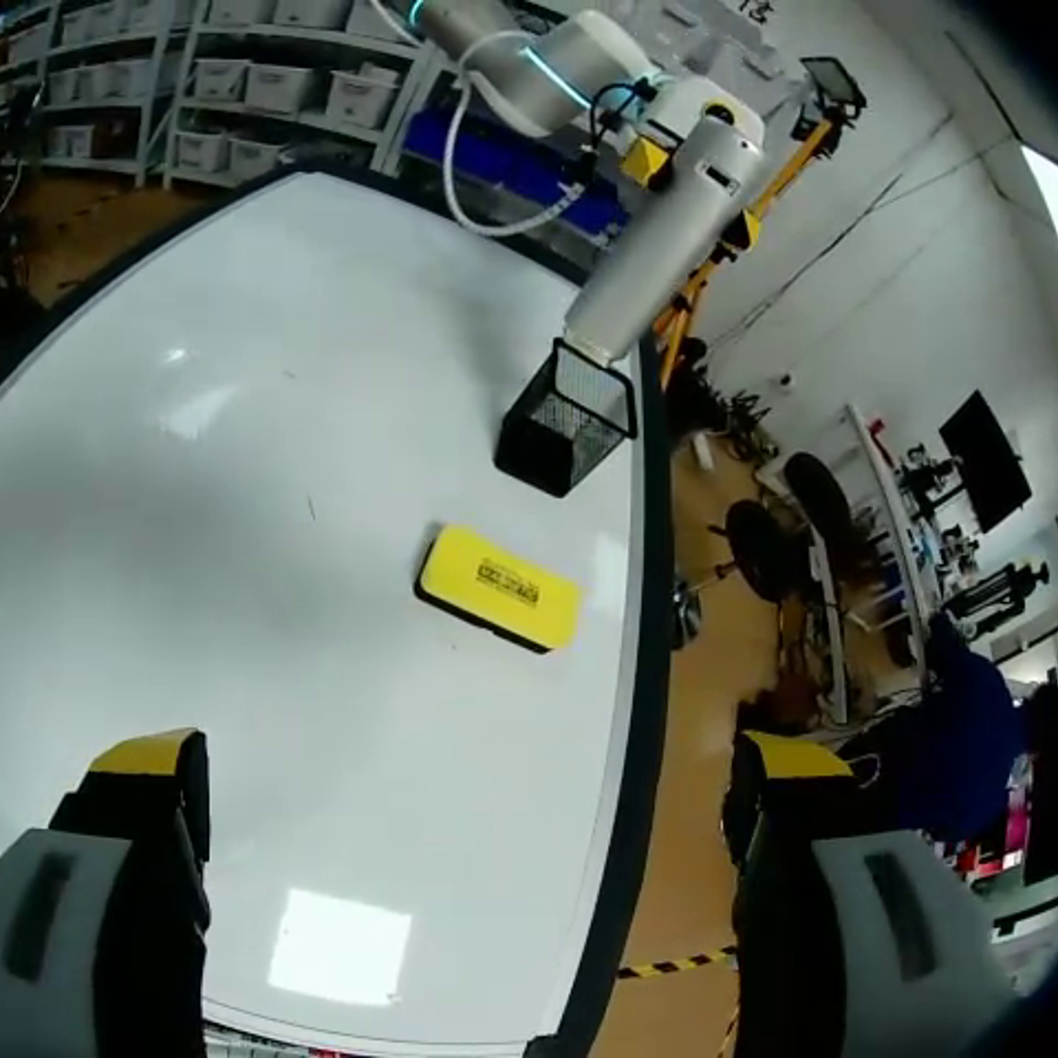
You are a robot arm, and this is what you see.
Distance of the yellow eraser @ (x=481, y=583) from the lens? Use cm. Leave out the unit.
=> 30.4
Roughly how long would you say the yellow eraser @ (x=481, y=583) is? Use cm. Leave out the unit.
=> 11.3
